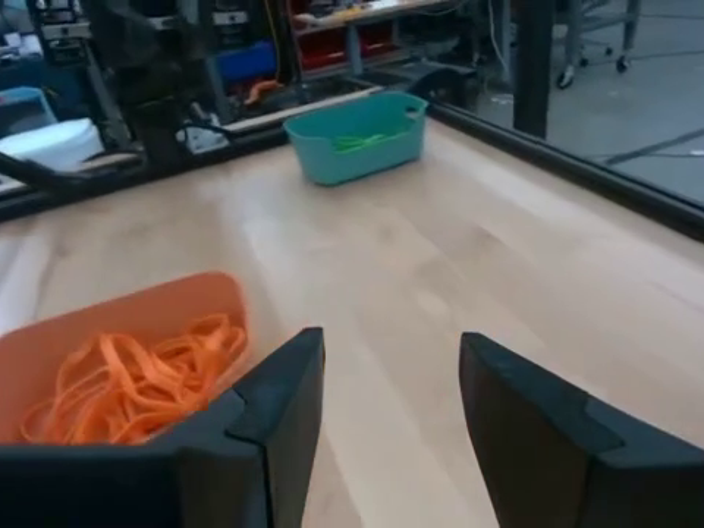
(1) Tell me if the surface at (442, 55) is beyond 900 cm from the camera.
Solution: no
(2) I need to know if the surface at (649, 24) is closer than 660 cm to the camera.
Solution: yes
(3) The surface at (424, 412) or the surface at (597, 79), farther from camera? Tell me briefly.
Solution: The surface at (597, 79), I'd say.
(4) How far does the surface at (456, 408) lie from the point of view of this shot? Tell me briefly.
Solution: It's 26 cm away.
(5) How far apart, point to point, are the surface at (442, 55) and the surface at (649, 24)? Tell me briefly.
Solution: It comes to 236 cm.
